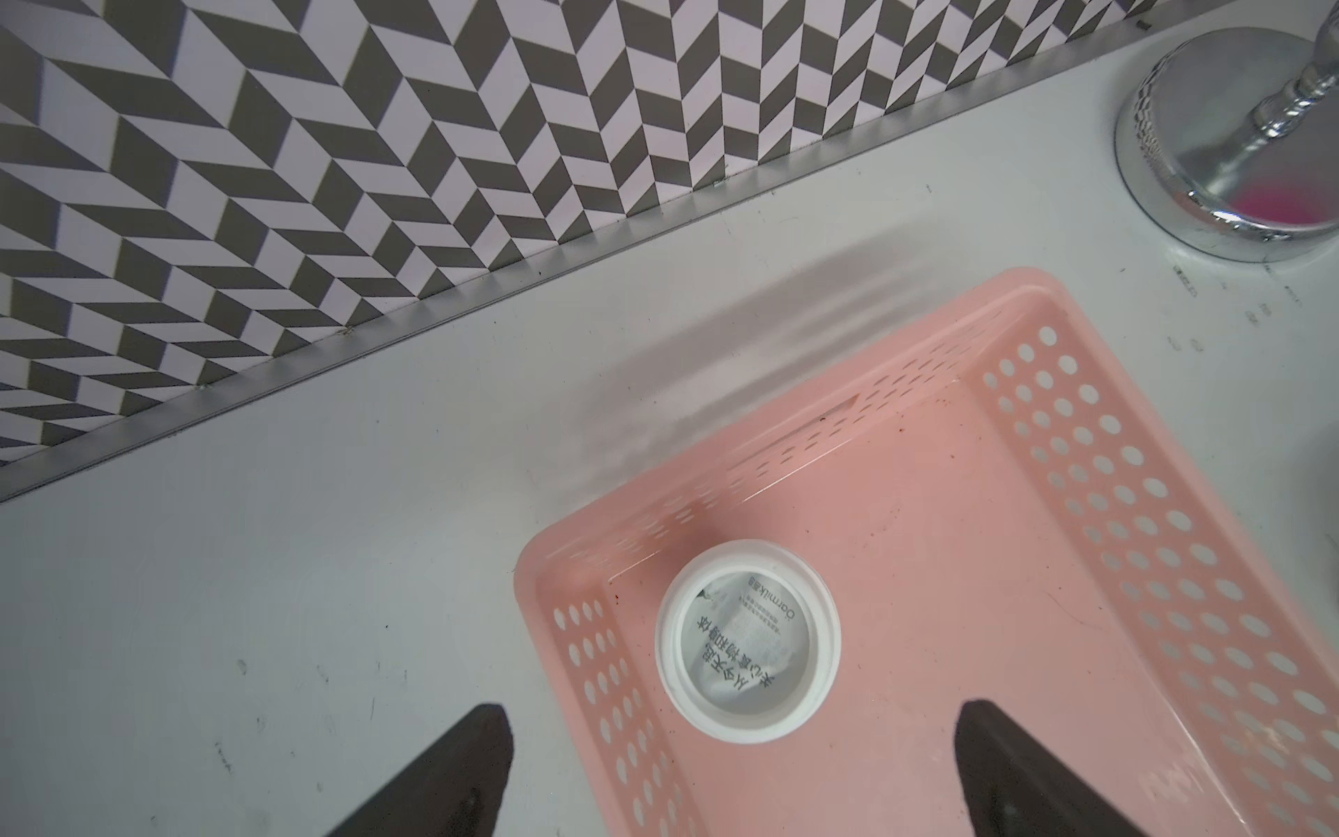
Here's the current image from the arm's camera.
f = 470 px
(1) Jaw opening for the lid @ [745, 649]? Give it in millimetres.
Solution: 70 mm
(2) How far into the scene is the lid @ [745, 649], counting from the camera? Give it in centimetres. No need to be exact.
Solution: 18 cm
